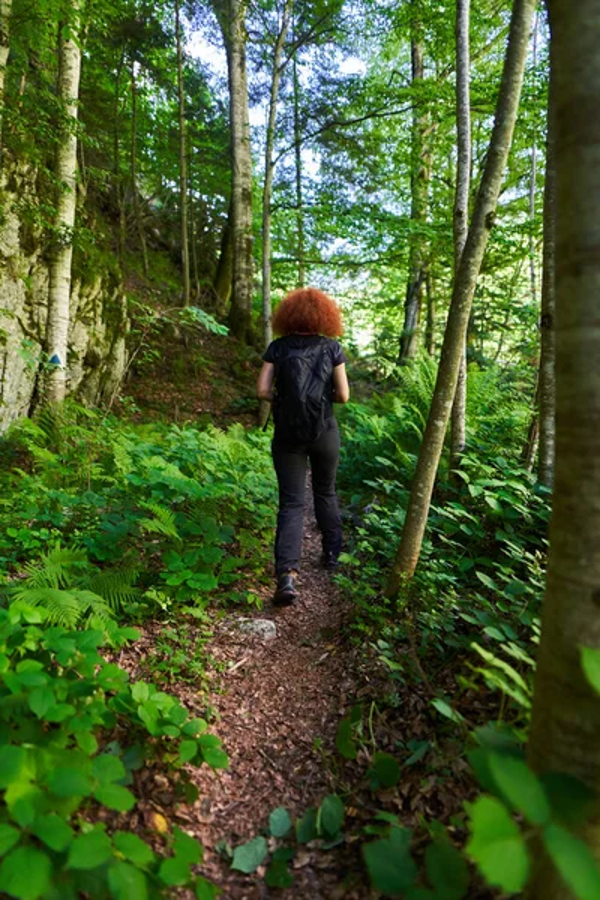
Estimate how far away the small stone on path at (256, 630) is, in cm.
303.7
